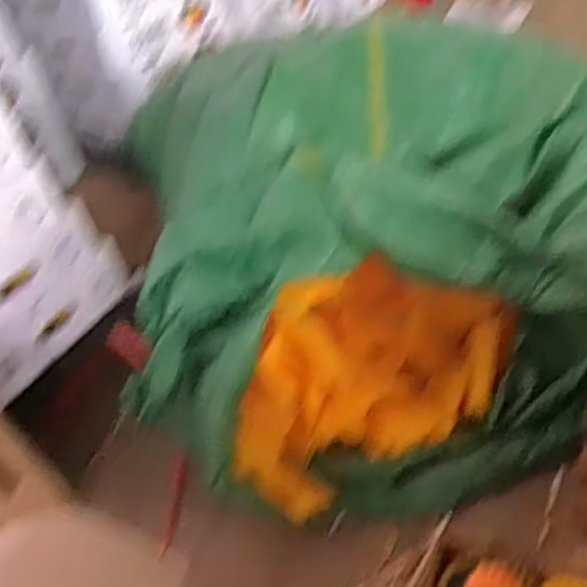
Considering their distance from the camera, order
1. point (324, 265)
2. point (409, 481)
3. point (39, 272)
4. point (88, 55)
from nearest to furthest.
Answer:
point (324, 265), point (409, 481), point (39, 272), point (88, 55)

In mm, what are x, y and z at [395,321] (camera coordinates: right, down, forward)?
(150, 40, 934)

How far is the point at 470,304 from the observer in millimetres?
934

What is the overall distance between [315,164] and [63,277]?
44.6cm

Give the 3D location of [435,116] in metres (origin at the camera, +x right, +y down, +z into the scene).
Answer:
(0.194, -0.243, 0.860)

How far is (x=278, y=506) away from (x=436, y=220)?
41.0cm

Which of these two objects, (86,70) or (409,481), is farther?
(86,70)

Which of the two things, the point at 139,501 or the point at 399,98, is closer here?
the point at 399,98

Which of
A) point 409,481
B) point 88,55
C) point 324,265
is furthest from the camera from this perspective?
point 88,55

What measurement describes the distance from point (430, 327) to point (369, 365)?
10.6cm

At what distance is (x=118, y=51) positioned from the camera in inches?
52.33

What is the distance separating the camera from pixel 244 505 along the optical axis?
83.3 centimetres

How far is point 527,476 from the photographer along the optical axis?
828 mm

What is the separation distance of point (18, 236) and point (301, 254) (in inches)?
16.00

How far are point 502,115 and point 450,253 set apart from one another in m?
0.259

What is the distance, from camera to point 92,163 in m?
1.438

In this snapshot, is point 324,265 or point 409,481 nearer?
point 324,265

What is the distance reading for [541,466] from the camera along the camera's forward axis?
829 millimetres

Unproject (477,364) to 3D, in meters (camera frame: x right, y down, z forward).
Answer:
(0.253, 0.097, 0.872)

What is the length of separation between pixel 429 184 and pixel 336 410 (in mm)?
325

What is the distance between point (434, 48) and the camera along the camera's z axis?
3.011 feet

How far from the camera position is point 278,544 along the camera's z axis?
828mm

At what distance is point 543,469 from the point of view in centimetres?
82.8
